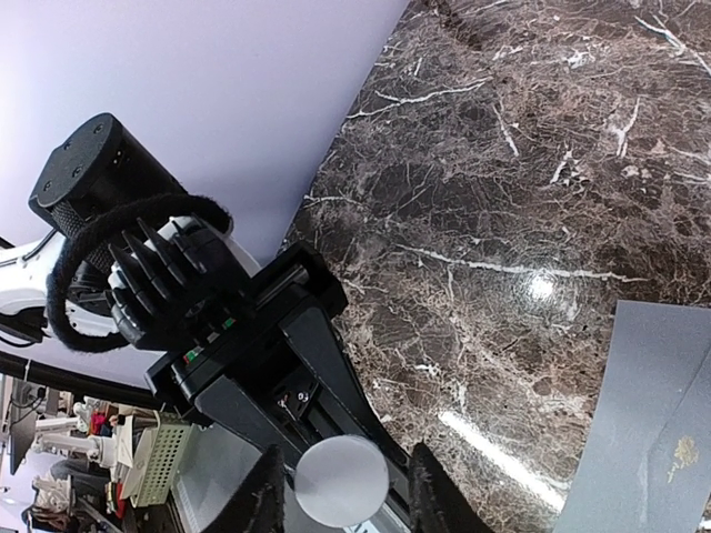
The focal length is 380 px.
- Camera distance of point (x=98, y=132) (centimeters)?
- 15.0 cm
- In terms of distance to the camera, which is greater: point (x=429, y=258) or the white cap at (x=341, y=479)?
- point (x=429, y=258)
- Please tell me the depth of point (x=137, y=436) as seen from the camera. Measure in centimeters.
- 63.4 cm
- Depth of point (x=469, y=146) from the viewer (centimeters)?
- 41.0 cm
